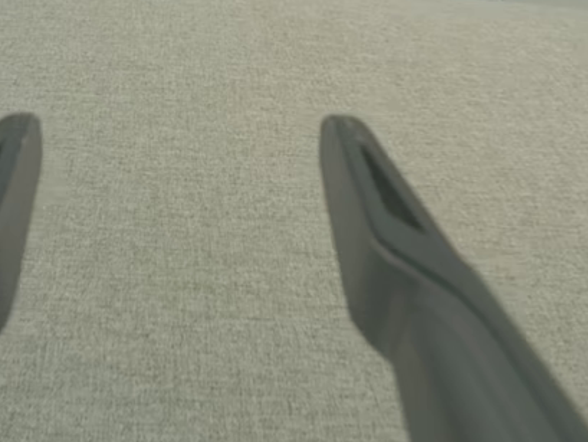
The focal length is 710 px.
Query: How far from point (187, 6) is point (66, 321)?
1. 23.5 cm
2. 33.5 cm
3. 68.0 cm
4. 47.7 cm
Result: 1
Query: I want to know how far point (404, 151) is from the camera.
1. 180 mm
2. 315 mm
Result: 2
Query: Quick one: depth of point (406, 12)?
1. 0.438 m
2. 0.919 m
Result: 1
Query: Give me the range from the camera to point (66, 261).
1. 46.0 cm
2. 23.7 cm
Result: 2
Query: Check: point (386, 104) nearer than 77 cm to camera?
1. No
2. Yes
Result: 2
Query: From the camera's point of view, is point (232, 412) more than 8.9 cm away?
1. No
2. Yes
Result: 2
